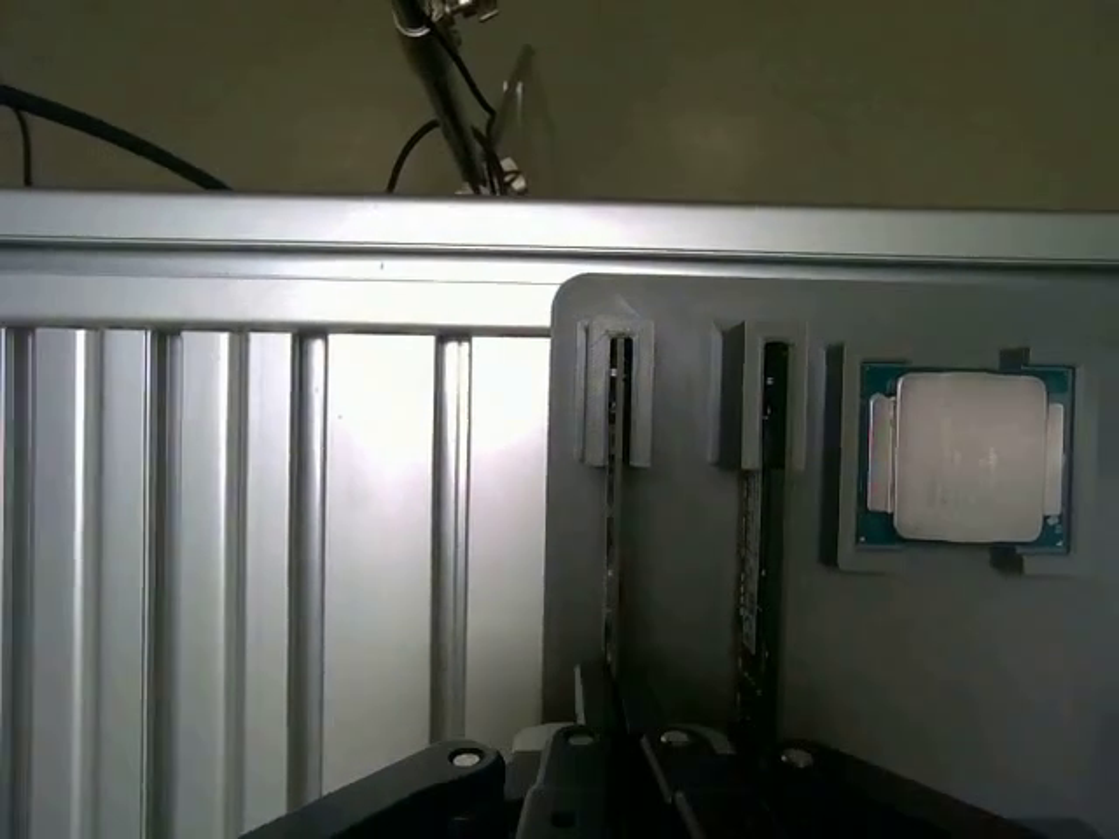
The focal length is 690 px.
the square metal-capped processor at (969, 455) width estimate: 1.5 inches
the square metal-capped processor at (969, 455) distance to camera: 6.6 inches
